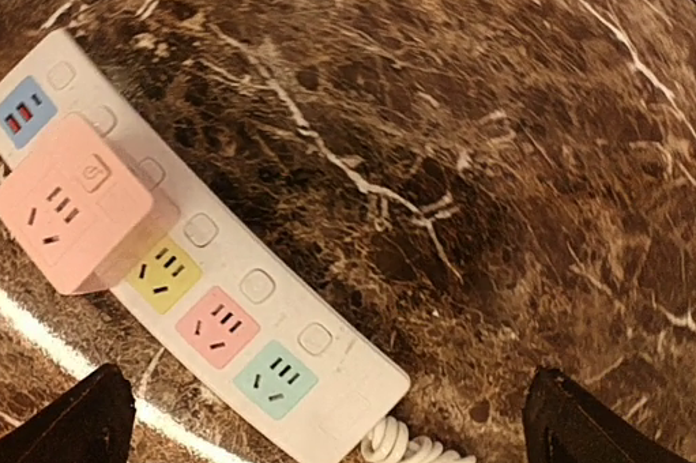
Tell me whether the white power strip at (292, 365) is left or right of the end effector. Tell me briefly.
Left, I think.
Along the approach direction, how far is the white power strip at (292, 365) past the fingertips? Measure in centimetres. Round it. Answer in a sentence.
It's 10 centimeters.
